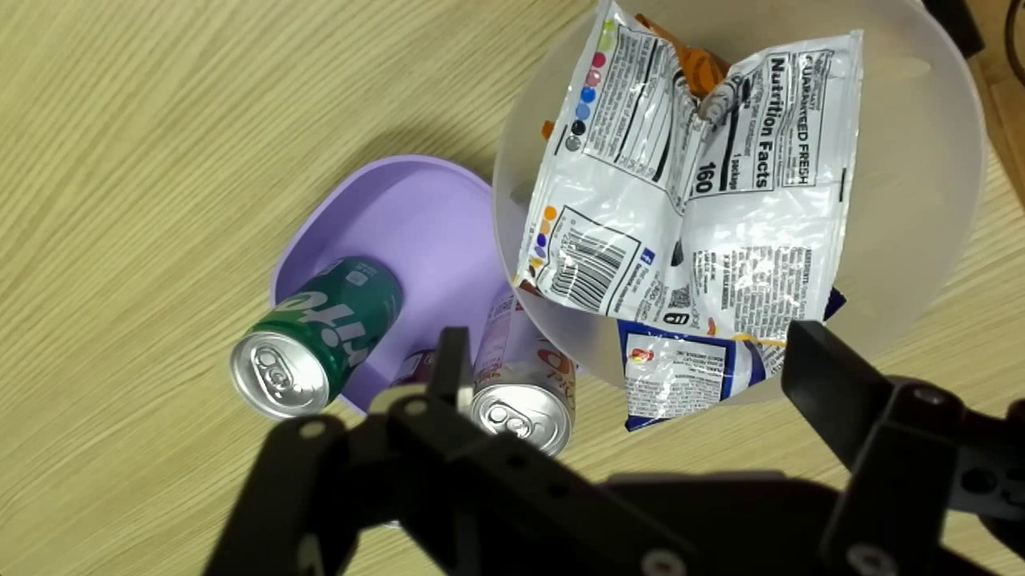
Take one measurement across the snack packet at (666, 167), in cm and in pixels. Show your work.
True size ≈ 10.7 cm
Opposite edges: (545, 151), (849, 193)
Apparent size = sqrt((849 - 545)^2 + (193 - 151)^2) = 307 px
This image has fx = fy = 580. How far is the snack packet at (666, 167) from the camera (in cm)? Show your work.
Depth = focal length * true size / apparent size = 580 * 10.7 / 307 = 20.2 cm
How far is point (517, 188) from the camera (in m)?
0.289
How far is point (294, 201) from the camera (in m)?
0.374
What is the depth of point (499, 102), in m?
0.330
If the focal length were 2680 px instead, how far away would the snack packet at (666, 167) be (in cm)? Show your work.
Depth = focal length * true size / apparent size = 2680 * 10.7 / 307 = 93.4 cm
